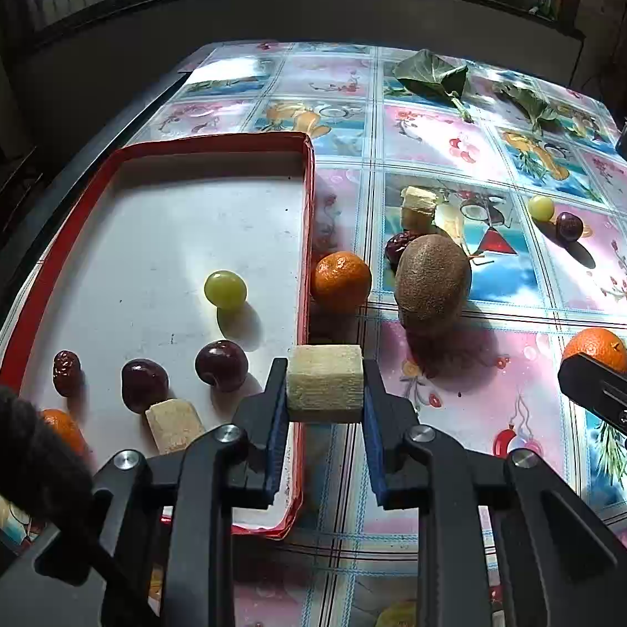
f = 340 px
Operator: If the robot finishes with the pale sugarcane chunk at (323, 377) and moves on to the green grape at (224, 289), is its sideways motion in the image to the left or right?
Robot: left
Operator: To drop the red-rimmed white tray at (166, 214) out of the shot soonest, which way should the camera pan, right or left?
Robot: right
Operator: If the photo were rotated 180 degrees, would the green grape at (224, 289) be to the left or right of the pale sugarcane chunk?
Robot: right
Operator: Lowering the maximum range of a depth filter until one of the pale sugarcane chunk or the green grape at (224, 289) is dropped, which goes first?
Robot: the green grape
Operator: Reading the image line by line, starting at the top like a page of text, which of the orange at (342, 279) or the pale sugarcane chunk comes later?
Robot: the pale sugarcane chunk
